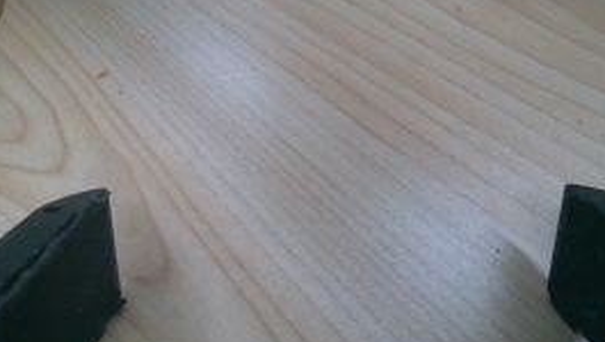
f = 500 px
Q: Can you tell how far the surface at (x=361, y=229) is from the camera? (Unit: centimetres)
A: 10.5
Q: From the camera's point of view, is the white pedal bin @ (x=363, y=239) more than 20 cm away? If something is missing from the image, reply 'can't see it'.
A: can't see it
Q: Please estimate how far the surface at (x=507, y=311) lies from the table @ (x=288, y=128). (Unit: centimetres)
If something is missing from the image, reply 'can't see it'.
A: 6.0
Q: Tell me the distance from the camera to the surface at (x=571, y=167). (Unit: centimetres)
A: 11.3
